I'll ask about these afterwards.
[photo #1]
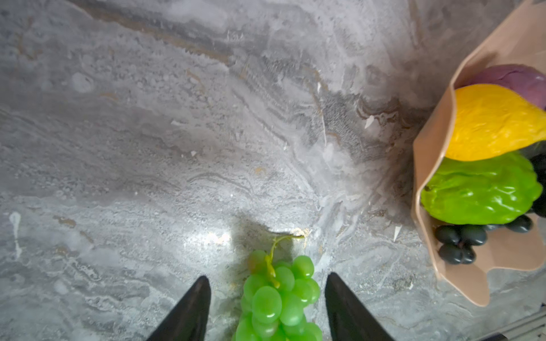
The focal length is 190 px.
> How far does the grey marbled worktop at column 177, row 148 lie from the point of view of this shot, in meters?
I'd estimate 0.134m.
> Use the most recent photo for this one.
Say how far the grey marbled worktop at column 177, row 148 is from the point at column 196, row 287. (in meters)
Approximately 0.087m.
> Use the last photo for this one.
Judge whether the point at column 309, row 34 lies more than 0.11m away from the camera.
Yes
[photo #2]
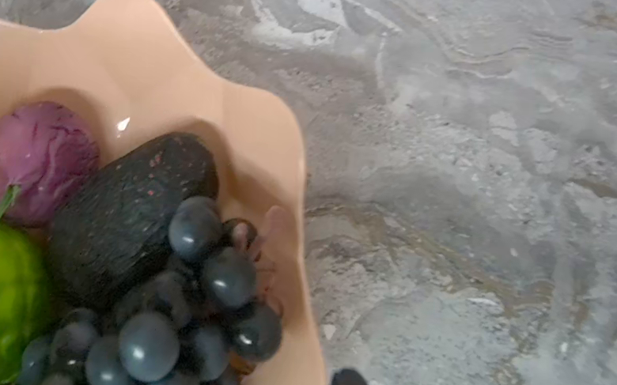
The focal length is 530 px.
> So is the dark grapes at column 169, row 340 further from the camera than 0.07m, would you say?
Yes
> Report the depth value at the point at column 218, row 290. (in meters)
Looks like 0.178m.
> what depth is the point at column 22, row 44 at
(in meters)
0.245m or so.
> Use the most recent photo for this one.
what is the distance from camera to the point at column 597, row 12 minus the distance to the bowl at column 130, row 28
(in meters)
It's 0.048m farther away.
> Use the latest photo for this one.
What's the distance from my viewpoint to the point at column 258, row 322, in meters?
0.185m.
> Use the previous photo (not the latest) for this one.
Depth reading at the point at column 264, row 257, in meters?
It's 0.151m away.
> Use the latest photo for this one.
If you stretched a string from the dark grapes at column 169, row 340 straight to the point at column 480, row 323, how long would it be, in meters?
approx 0.146m
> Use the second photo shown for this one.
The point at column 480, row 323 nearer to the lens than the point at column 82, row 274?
No
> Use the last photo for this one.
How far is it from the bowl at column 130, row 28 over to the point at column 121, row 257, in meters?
It comes to 0.101m.
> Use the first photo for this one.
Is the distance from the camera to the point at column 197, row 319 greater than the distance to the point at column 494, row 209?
No
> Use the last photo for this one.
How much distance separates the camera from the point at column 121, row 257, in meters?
Estimated at 0.212m.
